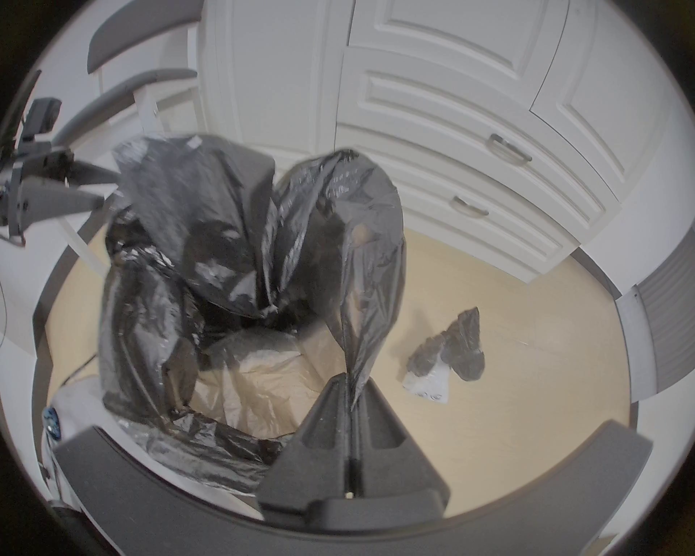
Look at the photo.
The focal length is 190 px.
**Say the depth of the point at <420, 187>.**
Approximately 45.4 cm.

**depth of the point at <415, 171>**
Somewhere near 42.3 cm.

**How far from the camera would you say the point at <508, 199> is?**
Its depth is about 36.6 cm.

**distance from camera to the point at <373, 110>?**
Depth: 33.0 cm.

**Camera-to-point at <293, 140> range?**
45.4 cm.

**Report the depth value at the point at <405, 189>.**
Looks like 47.7 cm.

